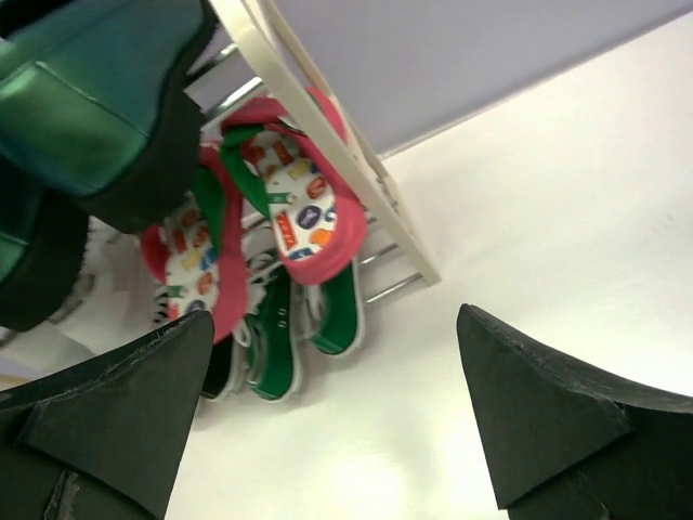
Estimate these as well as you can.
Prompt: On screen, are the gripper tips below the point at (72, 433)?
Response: no

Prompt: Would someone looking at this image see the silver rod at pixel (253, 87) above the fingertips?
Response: yes

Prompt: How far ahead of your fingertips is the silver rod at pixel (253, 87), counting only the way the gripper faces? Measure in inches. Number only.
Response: 7.2

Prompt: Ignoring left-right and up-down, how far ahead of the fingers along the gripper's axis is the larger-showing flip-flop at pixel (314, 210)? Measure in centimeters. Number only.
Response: 19.4

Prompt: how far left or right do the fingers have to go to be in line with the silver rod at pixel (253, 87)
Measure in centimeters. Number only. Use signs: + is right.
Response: -5.5

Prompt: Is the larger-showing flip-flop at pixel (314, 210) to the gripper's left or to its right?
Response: left

